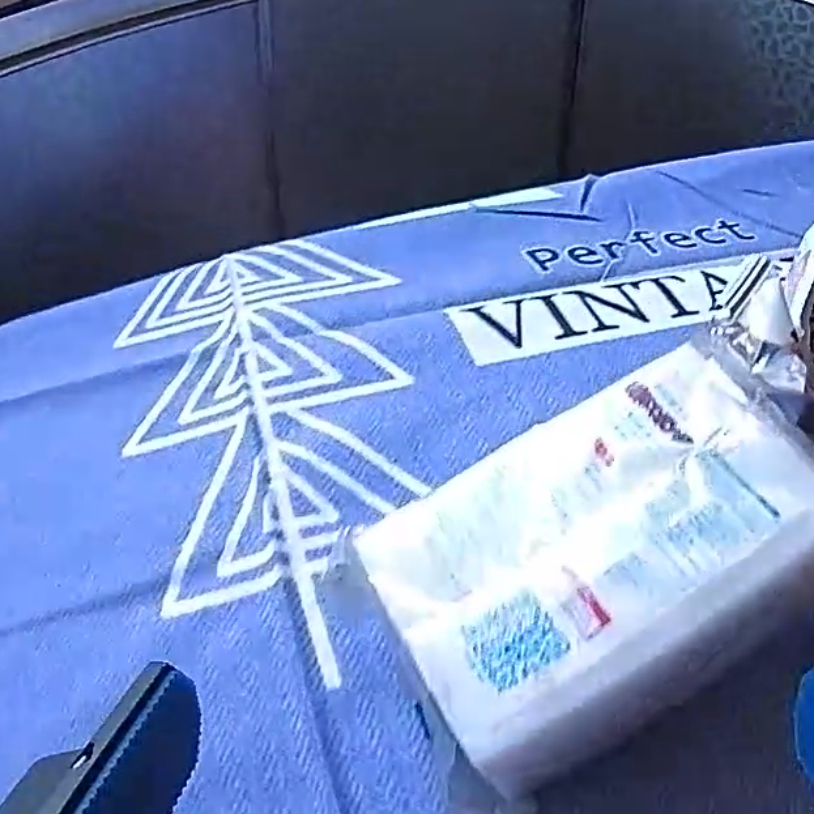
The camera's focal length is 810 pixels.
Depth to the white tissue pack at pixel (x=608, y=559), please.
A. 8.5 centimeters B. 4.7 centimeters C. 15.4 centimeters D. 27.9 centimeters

C

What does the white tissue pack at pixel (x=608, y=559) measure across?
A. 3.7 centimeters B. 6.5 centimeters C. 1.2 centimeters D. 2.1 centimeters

B

